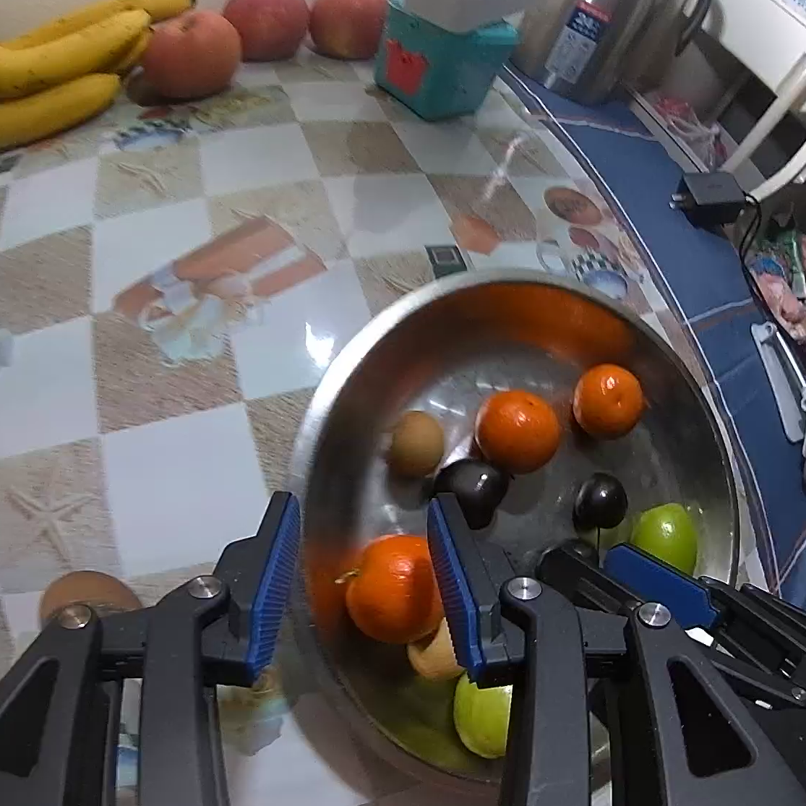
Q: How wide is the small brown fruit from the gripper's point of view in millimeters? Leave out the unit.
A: 22
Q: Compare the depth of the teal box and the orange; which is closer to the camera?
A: orange
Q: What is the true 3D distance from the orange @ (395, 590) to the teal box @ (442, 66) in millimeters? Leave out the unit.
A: 309
